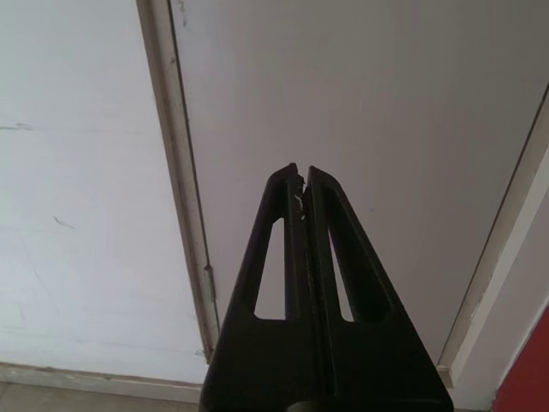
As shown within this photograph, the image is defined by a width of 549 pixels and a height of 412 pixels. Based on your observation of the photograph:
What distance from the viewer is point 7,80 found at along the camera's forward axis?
2.228 feet

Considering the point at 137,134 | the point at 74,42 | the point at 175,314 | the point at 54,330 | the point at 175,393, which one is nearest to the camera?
the point at 74,42

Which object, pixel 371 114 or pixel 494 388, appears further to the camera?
pixel 494 388

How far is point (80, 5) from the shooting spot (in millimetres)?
599

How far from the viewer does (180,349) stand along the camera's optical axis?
3.570 feet

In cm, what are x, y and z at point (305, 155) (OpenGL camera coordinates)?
(4.7, 8.0, -73.9)

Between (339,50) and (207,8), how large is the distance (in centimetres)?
18.6

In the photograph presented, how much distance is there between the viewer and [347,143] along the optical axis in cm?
72.1

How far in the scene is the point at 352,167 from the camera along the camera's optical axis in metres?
0.749

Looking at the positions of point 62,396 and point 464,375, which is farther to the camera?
point 62,396

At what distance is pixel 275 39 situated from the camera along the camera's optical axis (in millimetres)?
631

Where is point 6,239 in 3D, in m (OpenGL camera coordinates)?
(-0.534, -0.067, -0.909)

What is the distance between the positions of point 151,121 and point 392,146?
0.368 meters

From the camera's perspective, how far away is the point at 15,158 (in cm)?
77.2

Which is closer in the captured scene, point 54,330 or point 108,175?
point 108,175

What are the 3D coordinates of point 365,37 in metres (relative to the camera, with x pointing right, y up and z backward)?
(0.119, 0.222, -0.615)

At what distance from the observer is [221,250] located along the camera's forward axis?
905 mm

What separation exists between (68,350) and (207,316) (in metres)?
0.400

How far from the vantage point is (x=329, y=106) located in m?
0.683

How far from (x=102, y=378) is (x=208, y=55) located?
0.932 meters

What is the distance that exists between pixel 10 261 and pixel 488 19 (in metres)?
0.961

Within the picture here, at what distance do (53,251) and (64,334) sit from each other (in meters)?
0.301

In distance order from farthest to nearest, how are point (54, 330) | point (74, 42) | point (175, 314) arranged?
point (54, 330)
point (175, 314)
point (74, 42)
